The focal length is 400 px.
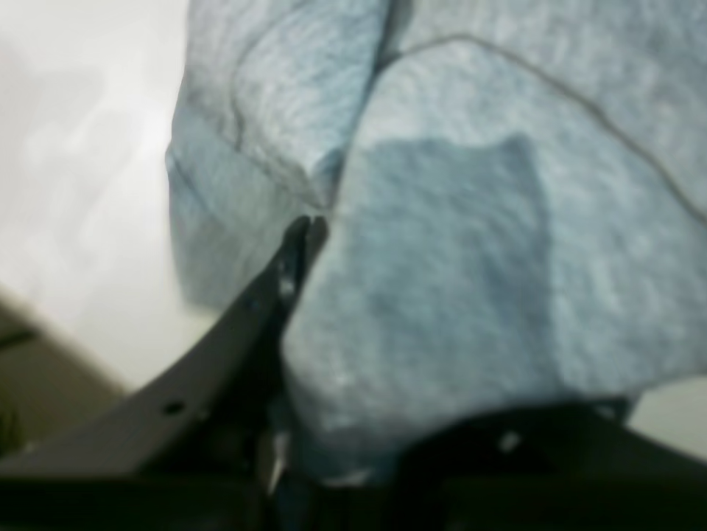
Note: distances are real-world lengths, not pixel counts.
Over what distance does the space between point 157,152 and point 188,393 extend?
20.2cm

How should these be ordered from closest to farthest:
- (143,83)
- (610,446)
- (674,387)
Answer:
(610,446), (674,387), (143,83)

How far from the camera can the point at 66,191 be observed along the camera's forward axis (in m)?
0.26

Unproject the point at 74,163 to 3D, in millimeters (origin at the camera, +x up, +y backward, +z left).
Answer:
(62, -254, 169)

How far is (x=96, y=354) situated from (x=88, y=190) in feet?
0.37

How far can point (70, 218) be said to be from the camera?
26.6 cm

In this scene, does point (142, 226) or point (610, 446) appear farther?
point (142, 226)

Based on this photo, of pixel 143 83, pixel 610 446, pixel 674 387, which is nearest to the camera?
pixel 610 446

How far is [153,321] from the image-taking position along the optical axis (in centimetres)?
25.9

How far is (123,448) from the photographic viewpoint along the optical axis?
0.05m

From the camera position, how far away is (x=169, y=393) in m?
0.06

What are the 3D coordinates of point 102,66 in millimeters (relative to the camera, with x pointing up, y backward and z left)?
(111, -231, 139)

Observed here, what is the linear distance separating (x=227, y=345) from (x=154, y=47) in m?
0.21

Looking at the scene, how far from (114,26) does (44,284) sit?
17.7 cm

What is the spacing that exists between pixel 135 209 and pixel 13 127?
0.345 ft

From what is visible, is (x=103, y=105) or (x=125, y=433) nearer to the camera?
(x=125, y=433)

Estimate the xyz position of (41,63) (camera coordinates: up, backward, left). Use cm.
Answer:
(11.9, -24.6, 18.3)

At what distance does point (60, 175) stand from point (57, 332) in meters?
0.11

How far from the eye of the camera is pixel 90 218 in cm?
25.9

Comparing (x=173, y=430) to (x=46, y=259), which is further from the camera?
(x=46, y=259)

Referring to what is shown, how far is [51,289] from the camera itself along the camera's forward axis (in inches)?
11.33

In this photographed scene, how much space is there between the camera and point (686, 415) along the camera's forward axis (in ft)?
0.52

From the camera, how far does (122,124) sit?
23.4cm
